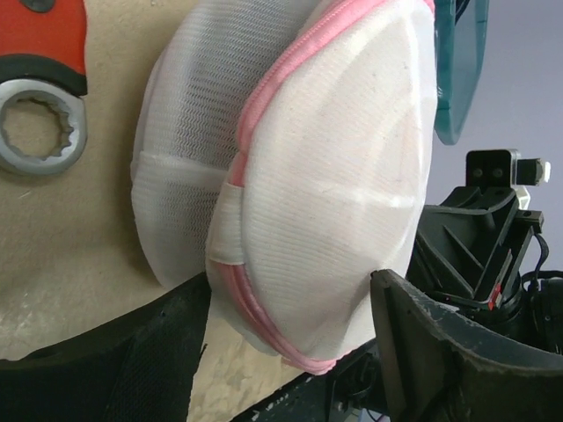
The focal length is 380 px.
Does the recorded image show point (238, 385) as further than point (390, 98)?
Yes

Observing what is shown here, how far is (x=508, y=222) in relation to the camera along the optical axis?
27.0cm

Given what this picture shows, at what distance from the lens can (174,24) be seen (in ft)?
0.589

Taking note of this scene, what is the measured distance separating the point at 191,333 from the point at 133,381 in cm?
3.6

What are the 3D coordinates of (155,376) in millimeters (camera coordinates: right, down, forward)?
(-29, 39, 90)

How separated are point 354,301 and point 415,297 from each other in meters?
0.034

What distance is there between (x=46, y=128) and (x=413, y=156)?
5.20 inches

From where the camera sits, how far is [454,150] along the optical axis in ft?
2.312

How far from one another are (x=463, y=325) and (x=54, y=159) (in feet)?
0.446

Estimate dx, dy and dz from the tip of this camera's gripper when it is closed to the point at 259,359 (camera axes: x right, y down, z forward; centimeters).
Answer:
(-2.2, 8.4, 13.6)

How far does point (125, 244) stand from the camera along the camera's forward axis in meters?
0.173

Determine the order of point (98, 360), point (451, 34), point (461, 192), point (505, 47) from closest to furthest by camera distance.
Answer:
point (98, 360) < point (461, 192) < point (451, 34) < point (505, 47)

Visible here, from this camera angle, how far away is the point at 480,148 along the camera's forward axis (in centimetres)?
68.4

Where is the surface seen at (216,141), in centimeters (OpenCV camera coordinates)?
(-2.1, -2.3, 12.9)

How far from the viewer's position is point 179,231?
14.1 centimetres

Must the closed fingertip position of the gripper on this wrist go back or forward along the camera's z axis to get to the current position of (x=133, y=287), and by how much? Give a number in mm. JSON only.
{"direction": "forward", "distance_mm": 32}

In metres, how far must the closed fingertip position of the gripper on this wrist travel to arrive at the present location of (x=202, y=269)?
0.036

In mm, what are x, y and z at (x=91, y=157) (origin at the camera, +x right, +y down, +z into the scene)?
(-74, -21, 155)

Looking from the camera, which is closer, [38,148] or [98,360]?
[98,360]

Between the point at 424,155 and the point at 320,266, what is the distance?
6.4 cm

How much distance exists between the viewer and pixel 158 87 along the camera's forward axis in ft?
0.437

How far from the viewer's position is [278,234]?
0.117m

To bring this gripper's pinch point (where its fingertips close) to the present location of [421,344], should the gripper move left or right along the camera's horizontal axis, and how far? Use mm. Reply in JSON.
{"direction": "right", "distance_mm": 26}

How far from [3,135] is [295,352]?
0.117m

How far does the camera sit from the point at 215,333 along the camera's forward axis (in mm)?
235

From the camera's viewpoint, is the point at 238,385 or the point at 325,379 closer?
the point at 238,385

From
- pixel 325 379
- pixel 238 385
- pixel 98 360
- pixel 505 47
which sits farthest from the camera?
pixel 505 47
